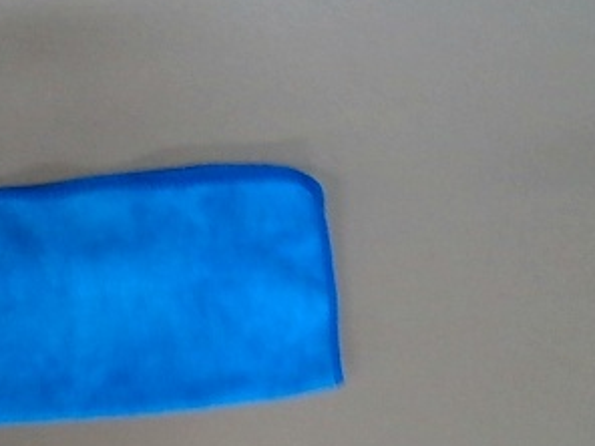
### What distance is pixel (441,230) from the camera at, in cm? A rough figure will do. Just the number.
46

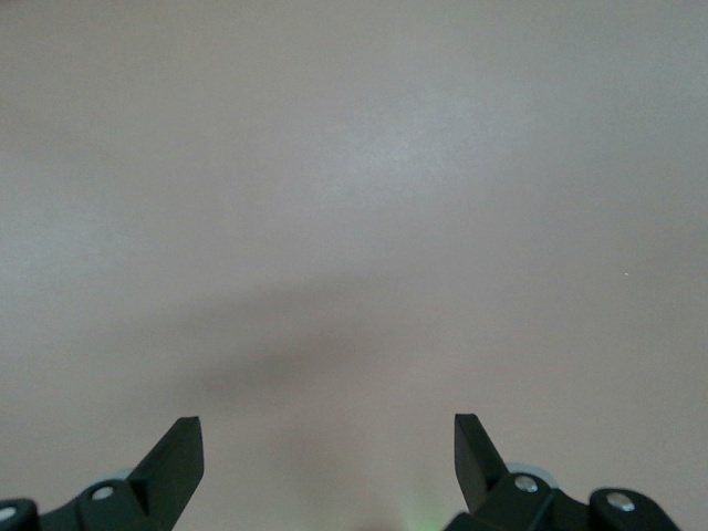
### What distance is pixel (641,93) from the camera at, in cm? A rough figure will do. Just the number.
61

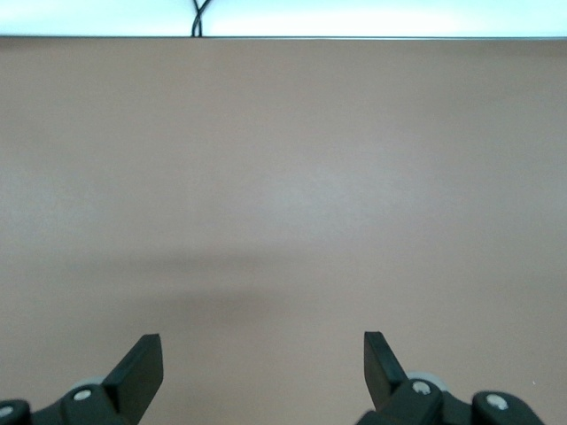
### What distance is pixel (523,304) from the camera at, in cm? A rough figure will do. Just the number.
56

